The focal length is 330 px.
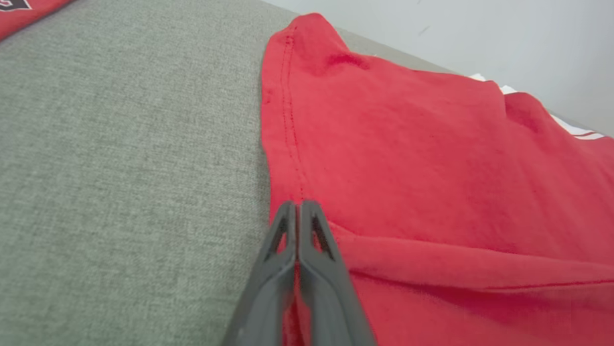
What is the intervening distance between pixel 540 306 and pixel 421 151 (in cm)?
9.7

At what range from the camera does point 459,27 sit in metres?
0.542

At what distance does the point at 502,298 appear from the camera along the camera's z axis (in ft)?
0.492

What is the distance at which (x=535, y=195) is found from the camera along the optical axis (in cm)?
21.1

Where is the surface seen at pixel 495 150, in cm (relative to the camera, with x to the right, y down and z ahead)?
(12.1, -1.4, 21.6)

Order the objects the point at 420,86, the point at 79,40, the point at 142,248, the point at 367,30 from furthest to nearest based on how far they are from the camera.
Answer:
the point at 367,30 → the point at 420,86 → the point at 79,40 → the point at 142,248

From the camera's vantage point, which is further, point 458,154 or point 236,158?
point 458,154

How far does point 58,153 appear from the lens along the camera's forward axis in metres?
0.113

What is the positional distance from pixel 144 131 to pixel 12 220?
0.056 metres

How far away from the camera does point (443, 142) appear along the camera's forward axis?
8.24 inches

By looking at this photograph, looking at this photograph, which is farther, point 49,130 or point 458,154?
point 458,154

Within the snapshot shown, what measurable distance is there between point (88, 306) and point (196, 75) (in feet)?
0.400

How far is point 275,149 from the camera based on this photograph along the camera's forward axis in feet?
0.488

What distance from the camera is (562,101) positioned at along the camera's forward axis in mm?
664

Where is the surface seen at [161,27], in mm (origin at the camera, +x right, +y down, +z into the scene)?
(-89, -88, 194)

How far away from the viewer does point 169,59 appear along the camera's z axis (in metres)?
0.172

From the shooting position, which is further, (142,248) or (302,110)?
(302,110)

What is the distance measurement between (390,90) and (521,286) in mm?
143

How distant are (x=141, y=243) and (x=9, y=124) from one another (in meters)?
0.069

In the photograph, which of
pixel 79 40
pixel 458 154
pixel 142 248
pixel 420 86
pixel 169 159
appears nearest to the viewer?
pixel 142 248

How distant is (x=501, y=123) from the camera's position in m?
0.237

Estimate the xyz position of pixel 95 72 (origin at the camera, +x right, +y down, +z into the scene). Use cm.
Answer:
(-9.8, -4.6, 14.5)

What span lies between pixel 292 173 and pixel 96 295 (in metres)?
0.083
